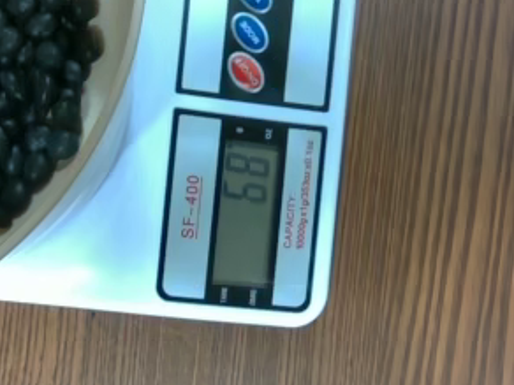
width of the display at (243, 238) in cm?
2.0 cm
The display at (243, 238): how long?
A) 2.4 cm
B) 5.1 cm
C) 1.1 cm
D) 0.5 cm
B)
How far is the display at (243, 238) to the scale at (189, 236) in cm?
1.9 cm
